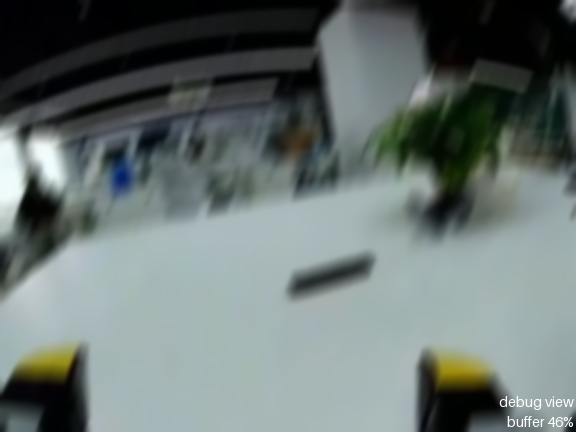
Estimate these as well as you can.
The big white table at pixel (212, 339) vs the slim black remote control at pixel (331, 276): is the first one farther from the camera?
nope
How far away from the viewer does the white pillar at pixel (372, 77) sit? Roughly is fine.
2.8 m
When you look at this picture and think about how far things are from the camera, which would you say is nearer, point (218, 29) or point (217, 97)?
point (218, 29)
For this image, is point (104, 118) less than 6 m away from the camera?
yep
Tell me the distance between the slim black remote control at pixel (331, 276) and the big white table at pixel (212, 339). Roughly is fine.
0.2 m
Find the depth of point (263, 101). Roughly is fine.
4.6 m
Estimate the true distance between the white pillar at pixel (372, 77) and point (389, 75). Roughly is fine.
0.2 m
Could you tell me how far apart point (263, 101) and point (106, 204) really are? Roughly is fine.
3.2 m
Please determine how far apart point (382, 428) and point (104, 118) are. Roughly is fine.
5.6 m
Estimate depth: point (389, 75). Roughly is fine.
2.8 m
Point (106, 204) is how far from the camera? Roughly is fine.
2.3 m
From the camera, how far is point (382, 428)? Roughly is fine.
0.2 m
